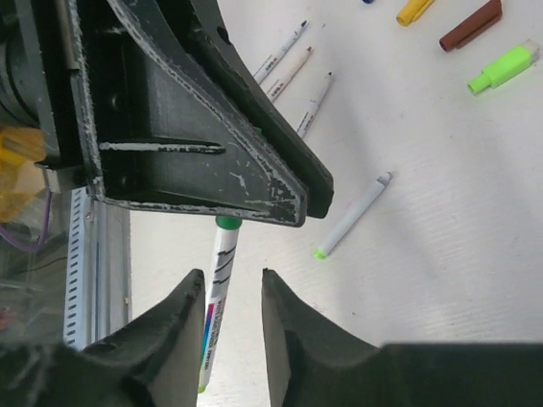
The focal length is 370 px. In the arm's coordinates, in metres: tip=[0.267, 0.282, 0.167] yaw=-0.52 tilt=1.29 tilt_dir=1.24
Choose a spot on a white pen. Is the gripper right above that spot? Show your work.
White pen: pixel (272, 59)
Going straight down, the gripper lands at: (353, 317)
Offset right in the picture ≈ -0.048 m
Offset up in the picture ≈ 0.253 m
Picture right, in the arm's axes = (cos(yaw), sin(yaw)) = (cos(-0.52), sin(-0.52)) = (0.868, -0.497)
Picture up, in the arm's axes = (-sin(yaw), cos(yaw)) = (0.497, 0.868)
Move = offset right · picture right + offset up · picture up = -0.048 · (0.868, -0.497) + 0.253 · (0.497, 0.868) = (0.084, 0.243) m
Target = tip + move = (0.267, 0.282) + (0.084, 0.243) = (0.351, 0.525) m
Length of the move = √(0.084² + 0.243²) = 0.257 m
Lined up (within 0.02 m)? 0.257 ≥ 0.02, so no
